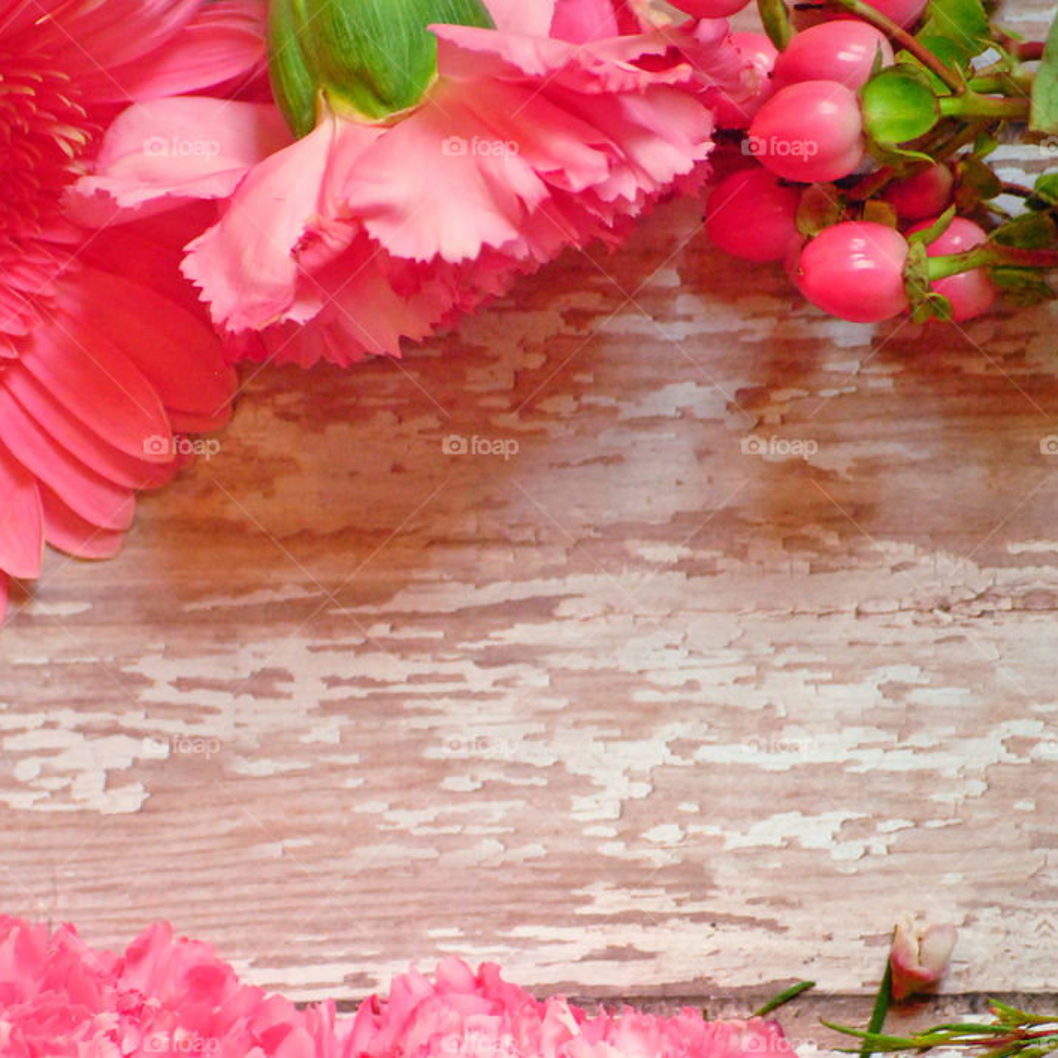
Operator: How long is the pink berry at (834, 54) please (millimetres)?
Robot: 13 mm
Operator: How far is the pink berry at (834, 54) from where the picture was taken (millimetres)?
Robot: 221 mm
